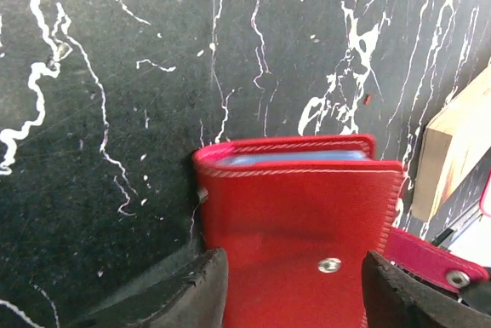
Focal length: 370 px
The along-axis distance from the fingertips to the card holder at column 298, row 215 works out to 0.008 meters.
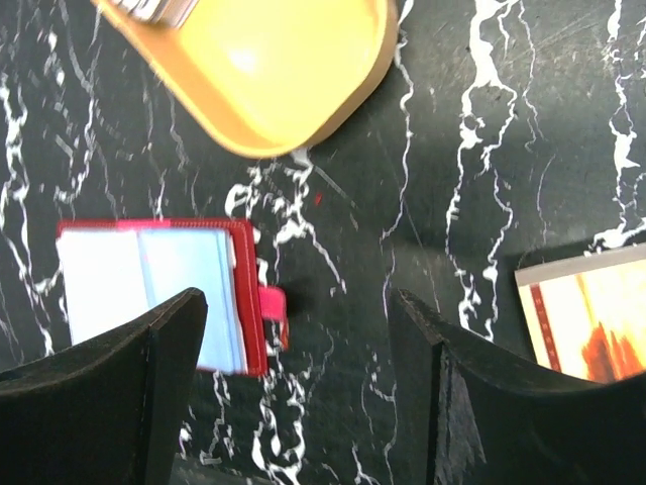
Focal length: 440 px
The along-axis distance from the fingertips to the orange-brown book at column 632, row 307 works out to 0.015 meters.
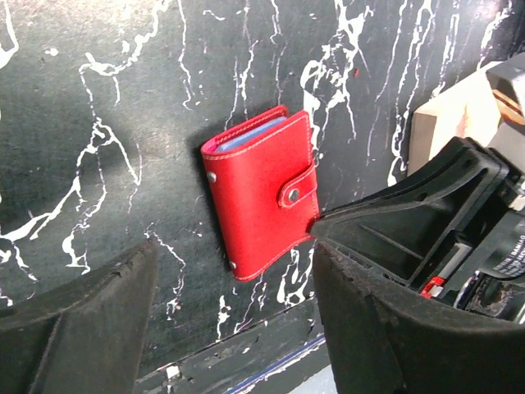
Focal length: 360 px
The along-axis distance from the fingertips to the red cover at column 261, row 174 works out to 0.070 meters.
